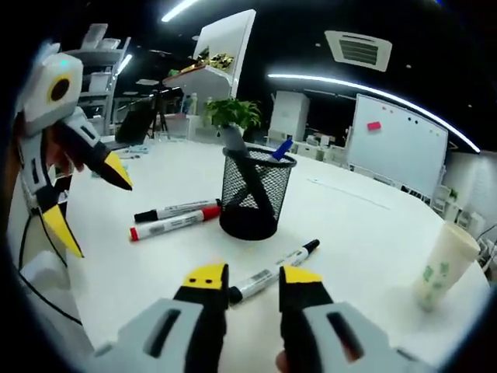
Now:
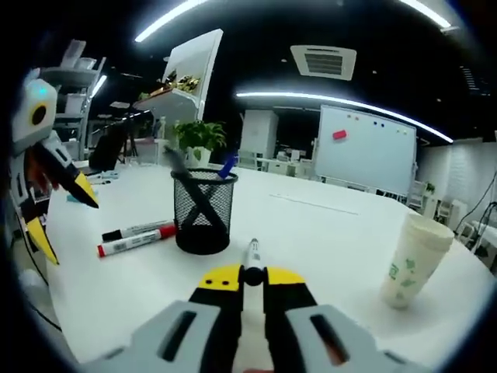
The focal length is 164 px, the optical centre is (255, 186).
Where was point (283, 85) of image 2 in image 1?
[316, 69]
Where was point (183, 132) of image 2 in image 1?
[217, 109]
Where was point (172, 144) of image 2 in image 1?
[204, 121]
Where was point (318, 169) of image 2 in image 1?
[349, 157]
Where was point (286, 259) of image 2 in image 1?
[330, 249]
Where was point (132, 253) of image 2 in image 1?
[171, 236]
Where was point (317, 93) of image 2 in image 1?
[351, 81]
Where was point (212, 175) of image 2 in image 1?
[266, 156]
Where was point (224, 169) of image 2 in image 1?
[278, 151]
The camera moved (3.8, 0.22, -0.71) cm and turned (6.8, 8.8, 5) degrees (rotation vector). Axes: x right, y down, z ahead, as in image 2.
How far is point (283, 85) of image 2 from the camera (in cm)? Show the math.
In image 1: (316, 69)
Lens distortion: too large to triangulate
Depth ≈ 325.1 cm
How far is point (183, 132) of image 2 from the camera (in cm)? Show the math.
In image 1: (217, 109)
Lens distortion: too large to triangulate
Depth ≈ 88.8 cm
